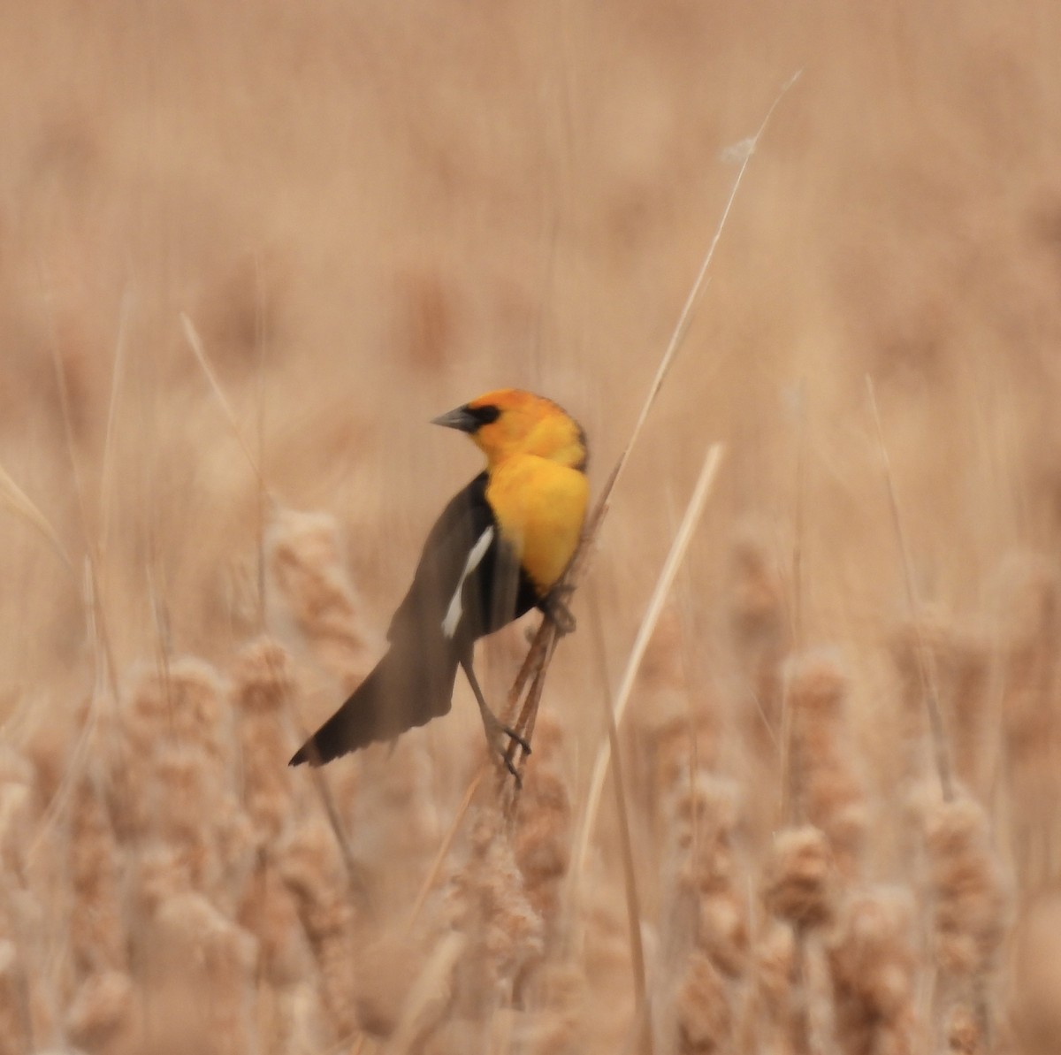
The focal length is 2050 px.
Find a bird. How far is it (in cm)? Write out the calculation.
Pixel: (474, 573)
Endpoints: (322, 764), (563, 411)
Span in the image = sqrt((563 - 322)^2 + (764 - 411)^2) = 427 px
Actual span ≈ 24.6 cm
Depth = focal length * actual span / span in the image = 2050 * 24.6 / 427 = 118.1 cm
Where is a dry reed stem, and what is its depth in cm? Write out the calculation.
Pixel: (643, 415)
Endpoints: (521, 728), (797, 70)
Span in the image = sqrt((797 - 521)^2 + (728 - 70)^2) = 714 px
Actual span ≈ 33.5 cm
Depth = focal length * actual span / span in the image = 2050 * 33.5 / 714 = 96.2 cm
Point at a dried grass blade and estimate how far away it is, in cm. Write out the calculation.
Pixel: (642, 645)
Endpoints: (572, 874), (715, 444)
Span in the image = sqrt((715 - 572)^2 + (874 - 444)^2) = 453 px
Actual span ≈ 20.6 cm
Depth = focal length * actual span / span in the image = 2050 * 20.6 / 453 = 93.2 cm
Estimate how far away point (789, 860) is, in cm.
87.0
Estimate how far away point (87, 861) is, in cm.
98.6
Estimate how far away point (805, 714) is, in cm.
97.4
